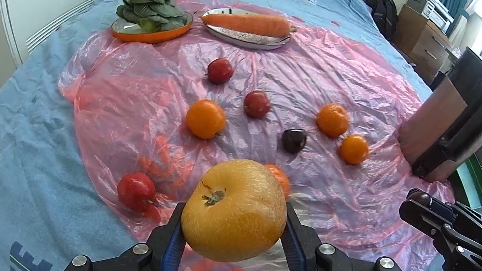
> With an aperture of 3 inches, is the gripper wide enough for the small red fruit at (257, 102)? (yes/no)
yes
> In this wrist-camera image, is the yellow fruit at (234, 215) farther from the camera than the small red fruit at (257, 102) or closer to it?
closer
> Take the yellow fruit at (234, 215) as the reference point: in the frame, is the small red fruit at (257, 102) up or down from it?
up
